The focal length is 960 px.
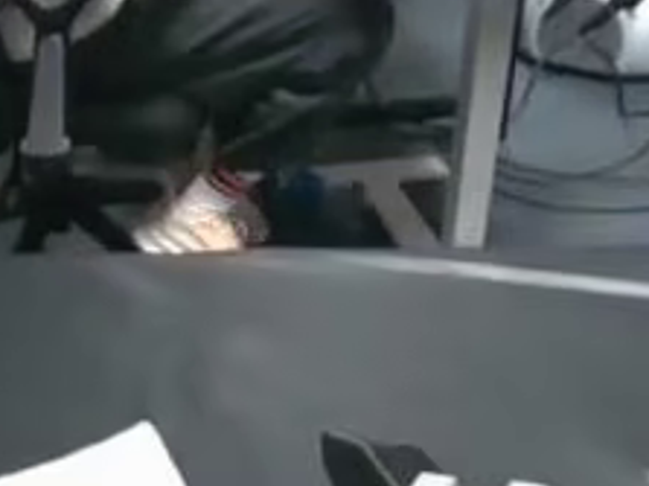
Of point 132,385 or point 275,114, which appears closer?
point 132,385

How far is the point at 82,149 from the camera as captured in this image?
4.626 ft

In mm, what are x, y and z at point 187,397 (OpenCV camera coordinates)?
(-46, 51, 319)

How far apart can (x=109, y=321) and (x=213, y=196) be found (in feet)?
3.696

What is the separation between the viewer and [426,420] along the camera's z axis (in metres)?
0.317

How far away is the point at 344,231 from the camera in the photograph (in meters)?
1.844

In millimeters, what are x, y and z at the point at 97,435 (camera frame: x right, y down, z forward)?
(-73, 62, 302)

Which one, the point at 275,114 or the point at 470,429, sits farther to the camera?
the point at 275,114

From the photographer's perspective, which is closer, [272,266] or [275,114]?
[272,266]

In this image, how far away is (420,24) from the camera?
2768mm

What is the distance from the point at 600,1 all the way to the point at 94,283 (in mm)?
1564

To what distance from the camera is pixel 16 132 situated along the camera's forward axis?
1429 millimetres

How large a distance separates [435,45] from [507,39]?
1.199 m

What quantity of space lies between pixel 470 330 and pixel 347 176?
5.530 feet

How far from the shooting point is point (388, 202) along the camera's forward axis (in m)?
1.951

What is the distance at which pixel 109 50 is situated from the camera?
1.362 metres

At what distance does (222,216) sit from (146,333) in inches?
44.47

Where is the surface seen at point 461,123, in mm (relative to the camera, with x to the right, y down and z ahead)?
(198, -182, 1541)

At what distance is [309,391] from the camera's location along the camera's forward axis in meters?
0.325

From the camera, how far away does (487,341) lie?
350 mm
